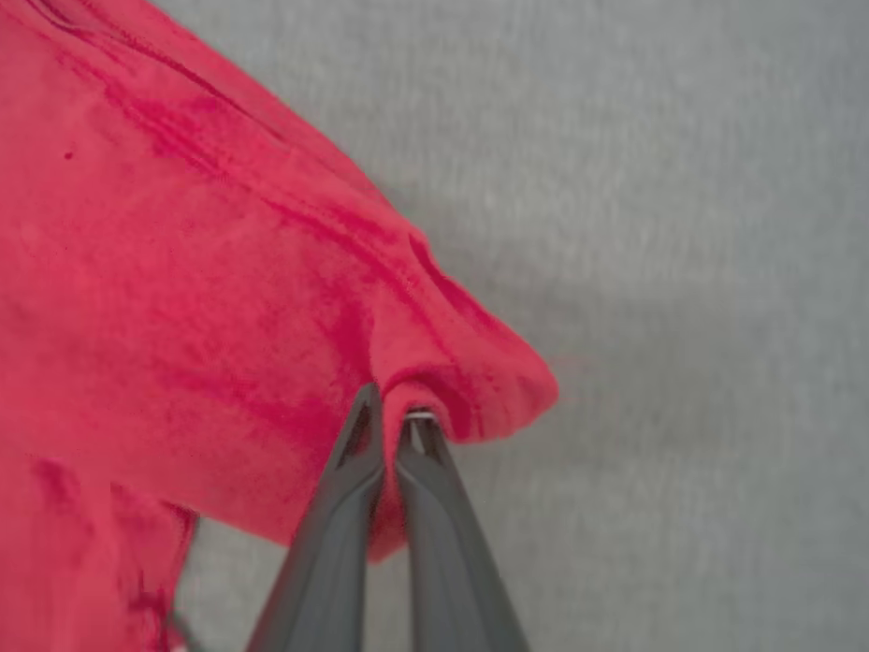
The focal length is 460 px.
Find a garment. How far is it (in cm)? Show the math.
Position in the image: (111, 281)
Edges: (168, 21), (168, 588)
Size in the image = 588 - 21 = 567 px
True size ≈ 18.7 cm
Depth = focal length × true size / size in the image = 460 × 18.7 / 567 = 15.2 cm
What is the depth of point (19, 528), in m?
0.145
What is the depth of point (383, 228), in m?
0.140
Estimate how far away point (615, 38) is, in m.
0.177
